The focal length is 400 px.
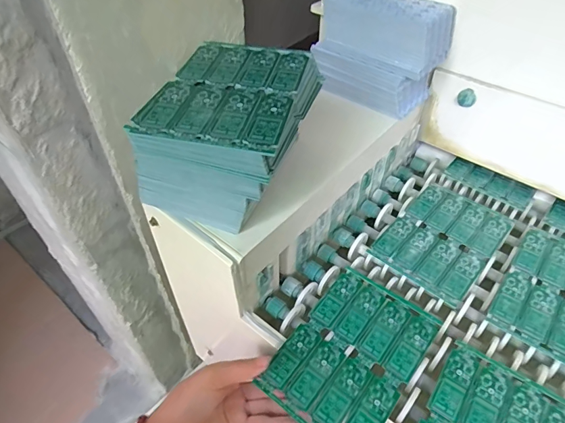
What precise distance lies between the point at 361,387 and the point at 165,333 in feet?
2.94

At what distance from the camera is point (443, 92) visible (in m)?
0.58

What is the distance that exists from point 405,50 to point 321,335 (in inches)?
14.08

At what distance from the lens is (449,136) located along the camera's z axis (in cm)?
61.2

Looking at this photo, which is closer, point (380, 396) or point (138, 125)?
point (138, 125)

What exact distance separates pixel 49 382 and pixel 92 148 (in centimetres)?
142.6

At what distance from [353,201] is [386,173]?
9.8 cm

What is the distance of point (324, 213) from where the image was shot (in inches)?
19.58

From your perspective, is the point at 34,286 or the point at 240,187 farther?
the point at 34,286

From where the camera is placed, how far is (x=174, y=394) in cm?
35.9

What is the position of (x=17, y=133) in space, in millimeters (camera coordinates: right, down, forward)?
(-385, -114, 569)

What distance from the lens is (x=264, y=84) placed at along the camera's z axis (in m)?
0.37

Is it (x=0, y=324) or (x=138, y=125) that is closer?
(x=138, y=125)

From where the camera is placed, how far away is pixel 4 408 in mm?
1548

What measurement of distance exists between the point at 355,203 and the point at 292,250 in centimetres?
14.3

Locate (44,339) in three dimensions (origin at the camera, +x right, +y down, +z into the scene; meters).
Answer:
(-1.005, 0.543, 1.652)

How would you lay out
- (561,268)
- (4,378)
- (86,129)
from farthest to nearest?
(4,378) > (86,129) > (561,268)

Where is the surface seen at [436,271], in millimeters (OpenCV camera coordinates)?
(184, 72, 486)

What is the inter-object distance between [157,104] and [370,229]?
0.34 metres

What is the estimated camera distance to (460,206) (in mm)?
566

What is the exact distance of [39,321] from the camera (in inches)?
66.45

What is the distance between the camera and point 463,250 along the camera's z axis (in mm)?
510

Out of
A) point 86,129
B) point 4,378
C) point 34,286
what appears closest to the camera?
point 86,129
